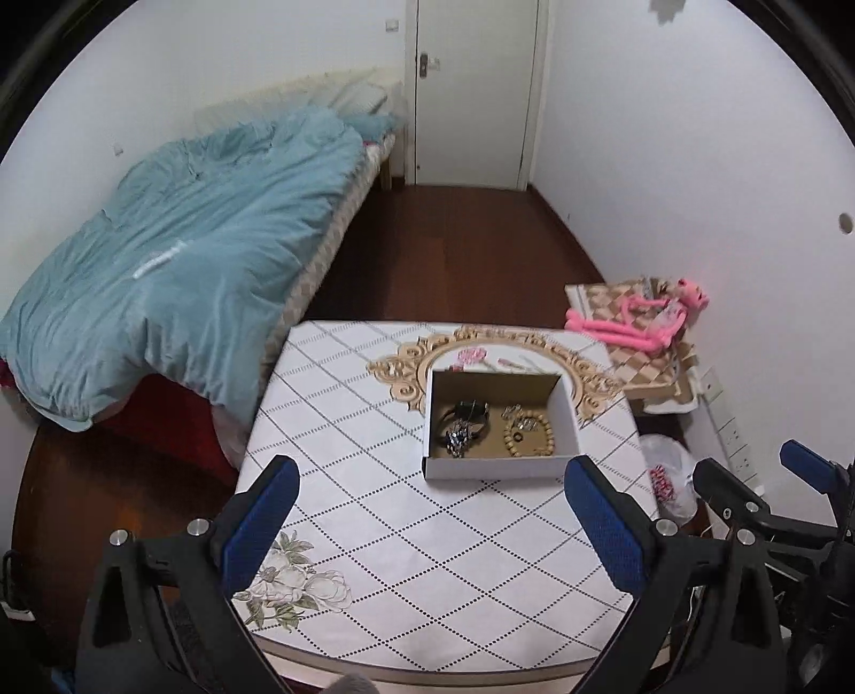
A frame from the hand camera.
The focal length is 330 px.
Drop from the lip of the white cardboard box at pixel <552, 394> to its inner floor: 7.2 cm
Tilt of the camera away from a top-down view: 43°
